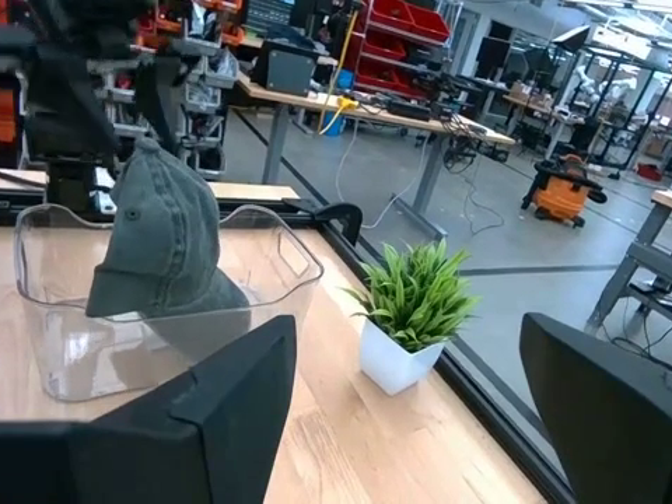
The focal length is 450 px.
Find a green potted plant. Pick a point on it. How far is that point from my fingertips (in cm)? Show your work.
Where the fingertips would meet: pixel (405, 330), depth ≈ 10.9 cm
Green potted plant: pixel (417, 303), depth ≈ 43.4 cm
Ahead = object depth − fingertip depth = 43.4 − 10.9 = 32.5 cm
Right of the fingertips ≈ 4.3 cm
Down from the fingertips ≈ 2.9 cm
Total distance = √(ahead² + right² + down²) = √(32.5² + 4.3² + 2.9²) = 32.9 cm
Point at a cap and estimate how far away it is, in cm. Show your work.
Location: (158, 279)
Opposite edges: (166, 316), (170, 155)
Apparent span = √((170 − 166)² + (316 − 155)²) = 161 px
Real span ≈ 12.8 cm
Distance = focal length × real span ÷ apparent span = 450 × 12.8 ÷ 161 = 35.8 cm
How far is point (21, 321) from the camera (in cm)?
43.6
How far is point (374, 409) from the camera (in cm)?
45.7
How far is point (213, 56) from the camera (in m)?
2.022
